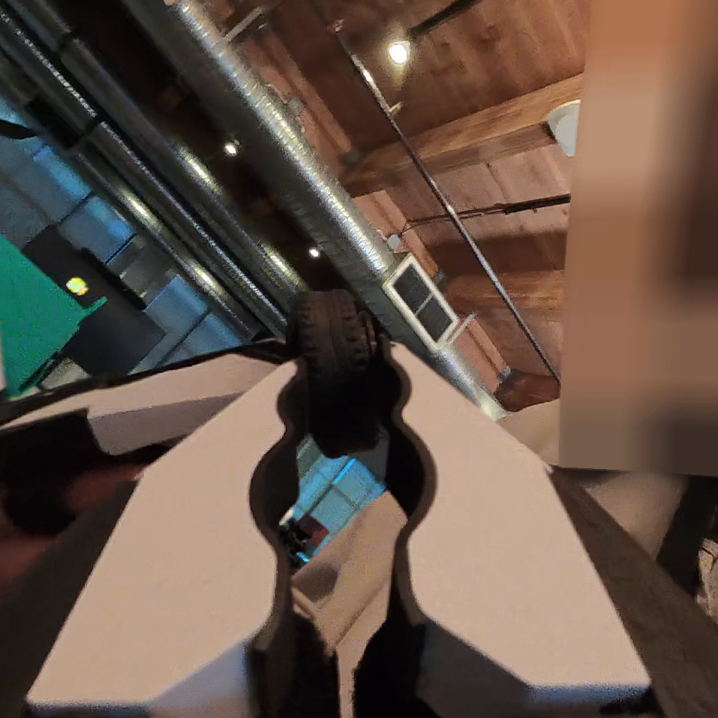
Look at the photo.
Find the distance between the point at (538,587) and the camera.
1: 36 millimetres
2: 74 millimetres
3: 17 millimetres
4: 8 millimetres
2
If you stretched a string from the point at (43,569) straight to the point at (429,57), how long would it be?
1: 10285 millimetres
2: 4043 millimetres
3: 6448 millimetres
2
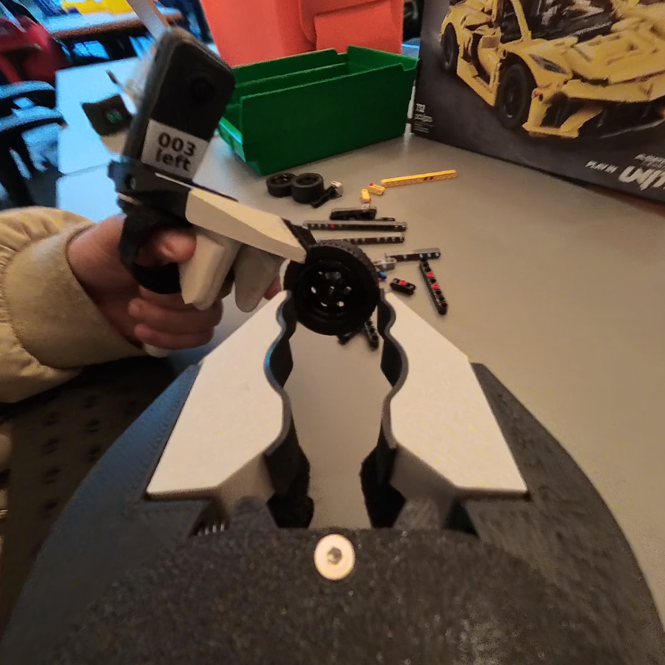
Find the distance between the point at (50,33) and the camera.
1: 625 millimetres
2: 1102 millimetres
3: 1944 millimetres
3
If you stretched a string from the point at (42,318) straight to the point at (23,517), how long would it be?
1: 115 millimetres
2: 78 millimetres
1
